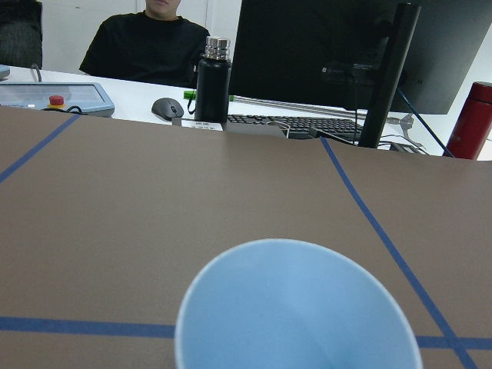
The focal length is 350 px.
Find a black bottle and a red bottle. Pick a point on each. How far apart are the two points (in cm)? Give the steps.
Black bottle: at (214, 65), depth: about 67.5 cm
Red bottle: at (472, 128), depth: about 68.4 cm
Gap across the image: about 51.3 cm
Depth gap = 68.4 - 67.5 = 0.9 cm
Straight-line distance = sqrt(gap across the image^2 + depth gap^2) = sqrt(51.3^2 + 0.9^2) = 51.3 cm
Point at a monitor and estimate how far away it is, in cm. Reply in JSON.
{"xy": [308, 51], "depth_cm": 64.9}
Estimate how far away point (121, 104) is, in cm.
93.6
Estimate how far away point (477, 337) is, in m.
0.265
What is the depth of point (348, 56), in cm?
66.6
